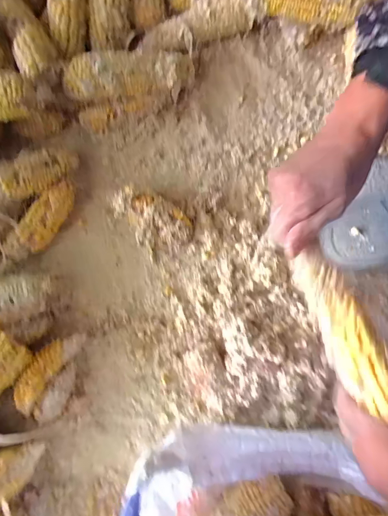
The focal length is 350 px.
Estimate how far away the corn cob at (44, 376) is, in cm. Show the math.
Edges: (72, 335), (25, 416)
Actual span ≈ 11.3 cm
Span in pixels = sqrt((72 - 25)^2 + (416 - 335)^2) = 94 px
Distance from the camera = focal length * actual span / span in pixels = 350 * 11.3 / 94 = 42.1 cm
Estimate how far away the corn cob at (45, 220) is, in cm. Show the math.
Edges: (71, 180), (24, 247)
Actual span ≈ 10.8 cm
Span in pixels = sqrt((71 - 24)^2 + (247 - 180)^2) = 82 px
Distance from the camera = focal length * actual span / span in pixels = 350 * 10.8 / 82 = 46.1 cm
